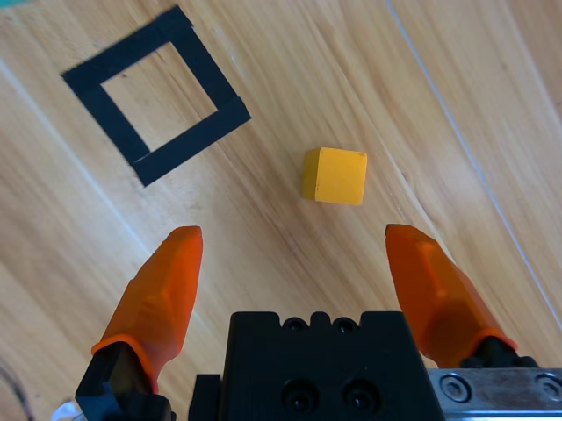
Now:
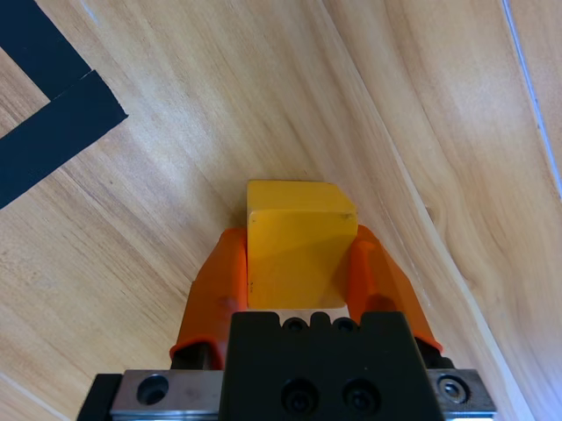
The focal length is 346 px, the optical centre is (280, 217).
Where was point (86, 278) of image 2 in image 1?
[218, 205]
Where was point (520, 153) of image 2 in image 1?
[448, 144]
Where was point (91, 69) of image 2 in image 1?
[237, 96]
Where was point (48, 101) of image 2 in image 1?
[216, 109]
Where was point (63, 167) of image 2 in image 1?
[217, 142]
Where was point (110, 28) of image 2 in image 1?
[248, 78]
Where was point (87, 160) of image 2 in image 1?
[229, 138]
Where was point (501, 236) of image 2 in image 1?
[448, 193]
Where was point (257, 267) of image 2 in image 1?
[320, 181]
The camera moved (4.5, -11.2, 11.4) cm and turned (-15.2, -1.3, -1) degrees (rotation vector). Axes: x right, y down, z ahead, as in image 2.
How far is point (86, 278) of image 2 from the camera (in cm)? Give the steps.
In image 1: (218, 205)
Lens distortion: small
Without the rotation = (218, 205) rotated by (15.2, 1.3, 1) degrees = (224, 109)
Parallax in y = 109 - 278 = -169 px
Pixels from centre = 109 - 217 = -108 px
Depth = (focal length × move down - pixels from centre × move ahead) / parallax = (346 × (-11.2) - (-108) × 11.4) / (-169) = (-3875.2 - (-1231.2)) / (-169) = -2644 / (-169) = 15.6 cm
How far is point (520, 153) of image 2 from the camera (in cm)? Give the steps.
In image 1: (448, 144)
Lens distortion: small
Without the rotation = (448, 144) rotated by (15.2, 1.3, 1) degrees = (477, 42)
Parallax in y = 42 - 153 = -111 px
Pixels from centre = 42 - 217 = -175 px
Depth = (focal length × move down - pixels from centre × move ahead) / parallax = (346 × (-11.2) - (-175) × 11.4) / (-111) = (-3875.2 - (-1995)) / (-111) = -1880.2 / (-111) = 16.9 cm
